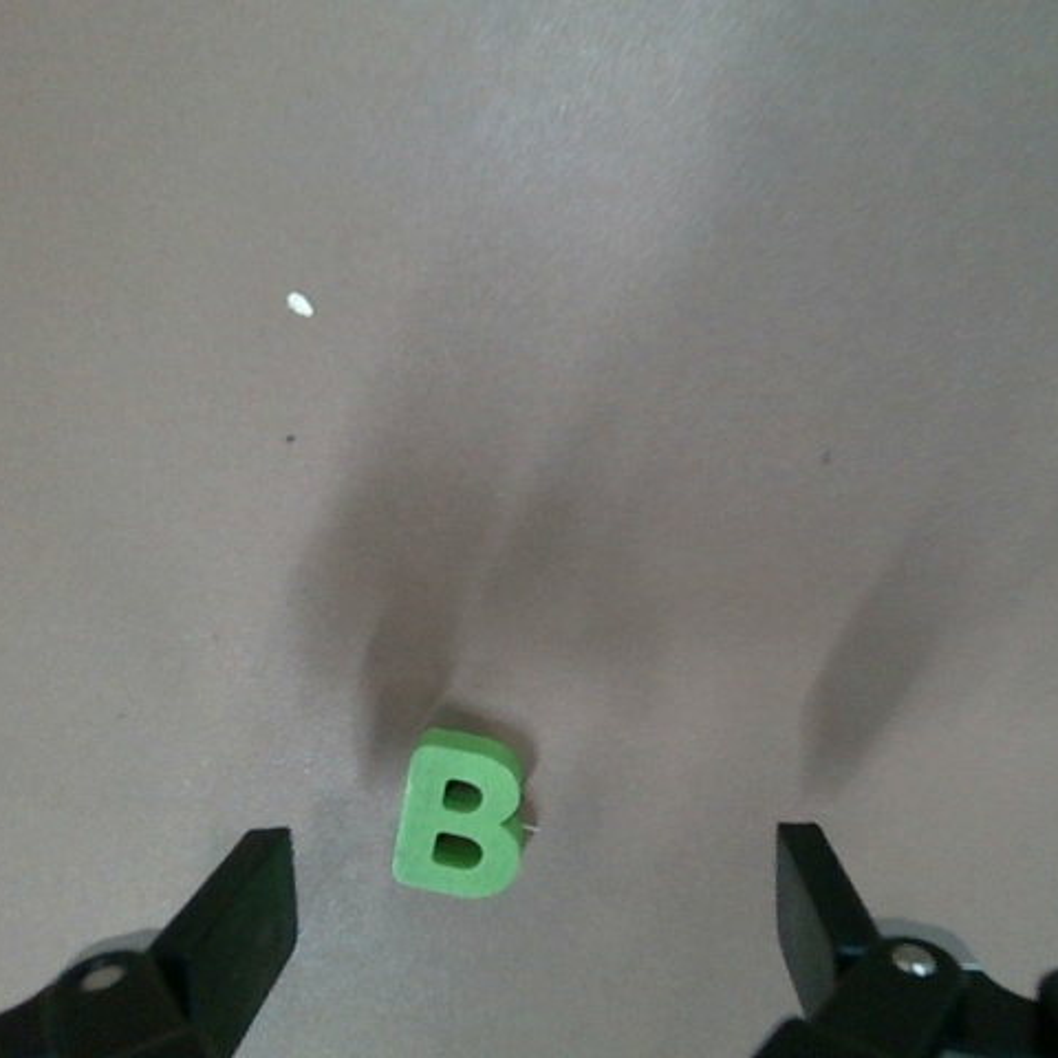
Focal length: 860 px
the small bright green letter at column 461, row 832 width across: 2.3 centimeters.
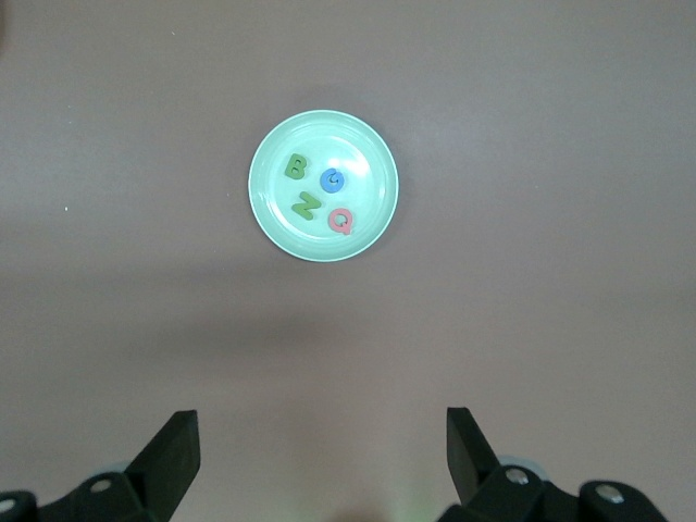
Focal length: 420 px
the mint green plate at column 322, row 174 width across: 19.6 centimeters.
